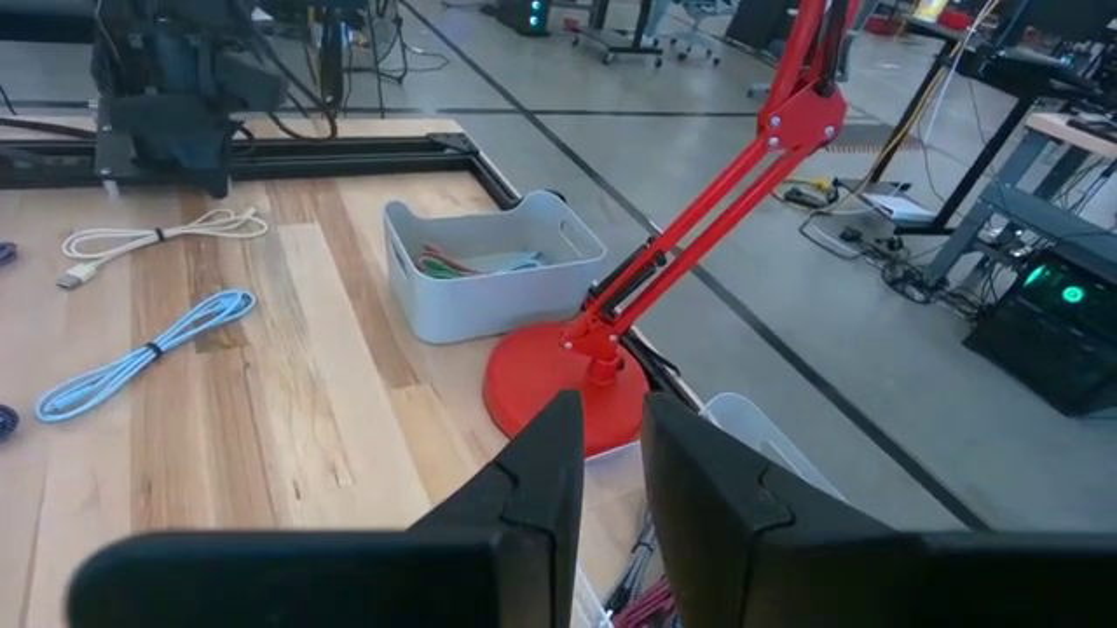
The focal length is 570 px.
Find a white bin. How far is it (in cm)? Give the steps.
Pixel: (463, 307)
Edge pixels: (389, 274), (605, 260)
Size in pixels = √((605 − 389)² + (274 − 260)²) = 216 px
True size ≈ 20.7 cm
Depth = focal length × true size ÷ size in pixels = 570 × 20.7 ÷ 216 = 54.6 cm
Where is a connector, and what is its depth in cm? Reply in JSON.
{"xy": [79, 273], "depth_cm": 50.4}
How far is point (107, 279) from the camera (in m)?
0.51
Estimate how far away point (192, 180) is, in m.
0.64
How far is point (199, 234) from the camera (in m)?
0.58
